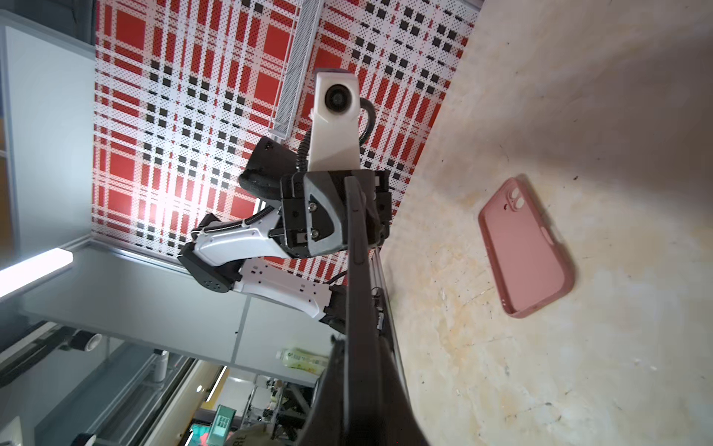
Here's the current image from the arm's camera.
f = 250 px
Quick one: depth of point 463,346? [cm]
32 centimeters
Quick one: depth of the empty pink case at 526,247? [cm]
27 centimeters
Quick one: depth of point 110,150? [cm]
77 centimeters
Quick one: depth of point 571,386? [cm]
19 centimeters
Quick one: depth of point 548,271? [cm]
24 centimeters
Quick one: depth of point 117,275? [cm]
92 centimeters
